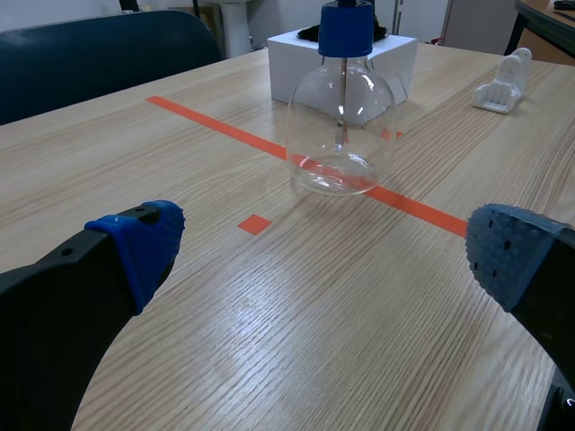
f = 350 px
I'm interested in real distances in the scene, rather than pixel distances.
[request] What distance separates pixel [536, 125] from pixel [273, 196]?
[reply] 34.2 centimetres
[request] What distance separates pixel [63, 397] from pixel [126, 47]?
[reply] 69.3 centimetres
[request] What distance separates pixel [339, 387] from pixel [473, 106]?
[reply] 43.3 centimetres
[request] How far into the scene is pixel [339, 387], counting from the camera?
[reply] 18.0 centimetres
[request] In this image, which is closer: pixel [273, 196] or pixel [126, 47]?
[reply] pixel [273, 196]
